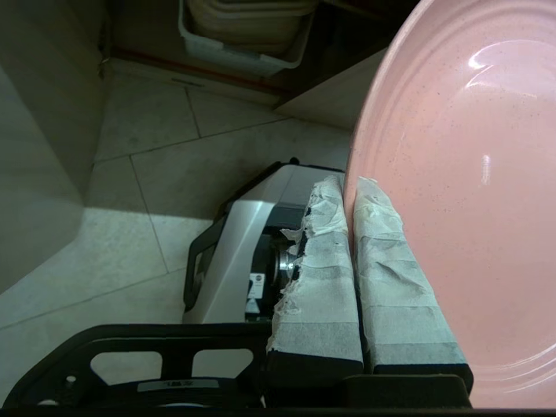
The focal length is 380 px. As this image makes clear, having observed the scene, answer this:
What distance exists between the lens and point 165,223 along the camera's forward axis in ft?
3.38

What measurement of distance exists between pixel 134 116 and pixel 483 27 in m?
0.96

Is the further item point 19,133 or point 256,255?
point 256,255

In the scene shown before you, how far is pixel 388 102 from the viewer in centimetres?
13.2

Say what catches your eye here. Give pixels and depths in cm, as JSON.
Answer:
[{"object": "white bin", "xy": [245, 35], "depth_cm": 72.8}, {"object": "pink dish", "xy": [518, 191], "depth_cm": 15.8}]

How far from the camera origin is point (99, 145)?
96.7 cm

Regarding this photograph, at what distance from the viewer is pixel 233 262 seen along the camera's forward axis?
2.731 feet

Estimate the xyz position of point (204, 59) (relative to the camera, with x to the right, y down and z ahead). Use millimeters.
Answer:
(-166, -342, 891)

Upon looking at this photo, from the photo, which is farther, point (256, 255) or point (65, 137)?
point (256, 255)

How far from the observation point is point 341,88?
68.6 centimetres

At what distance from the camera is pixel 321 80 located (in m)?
0.67

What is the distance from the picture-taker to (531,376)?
0.16 metres

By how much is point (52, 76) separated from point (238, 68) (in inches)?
16.42

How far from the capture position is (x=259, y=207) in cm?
83.5

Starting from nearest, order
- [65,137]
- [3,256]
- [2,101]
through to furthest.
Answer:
[2,101] → [3,256] → [65,137]

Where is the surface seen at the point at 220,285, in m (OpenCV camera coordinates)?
(-0.122, 0.168, 0.825)

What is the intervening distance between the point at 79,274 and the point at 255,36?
72.2 centimetres

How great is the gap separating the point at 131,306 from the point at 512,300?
3.362ft
